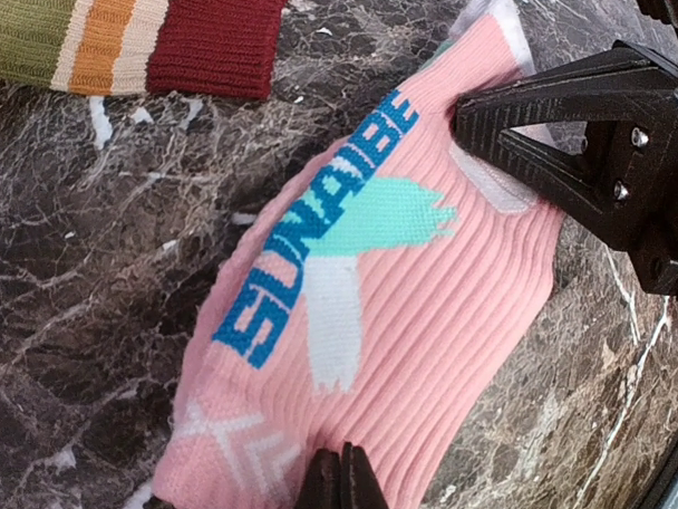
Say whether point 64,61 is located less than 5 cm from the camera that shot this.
no
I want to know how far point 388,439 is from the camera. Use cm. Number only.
10.2
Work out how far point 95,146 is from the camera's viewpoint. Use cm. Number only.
9.9
